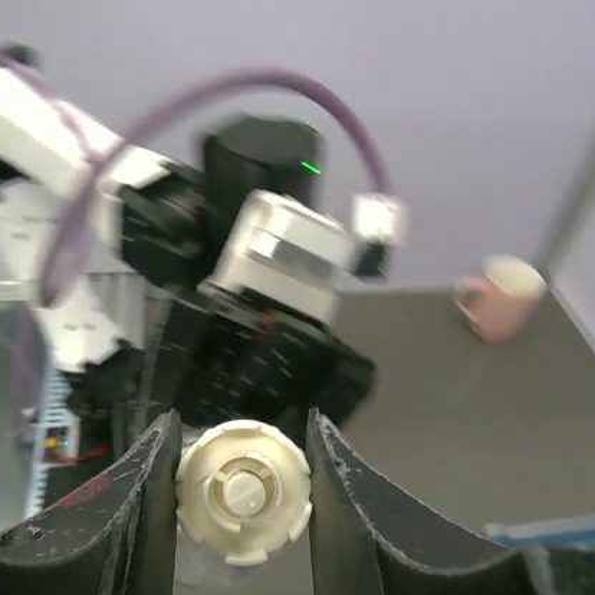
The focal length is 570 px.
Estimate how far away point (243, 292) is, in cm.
27.2
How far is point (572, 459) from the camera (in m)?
0.744
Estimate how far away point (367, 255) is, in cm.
23.9
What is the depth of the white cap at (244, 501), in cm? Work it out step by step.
Real size ~ 3.2 cm
Endpoints: (241, 420), (247, 565)
Apparent size = sqrt((247 - 241)**2 + (565 - 420)**2) = 145 px
Distance from the camera = focal length * real size / apparent size = 570 * 3.2 / 145 = 12.6 cm
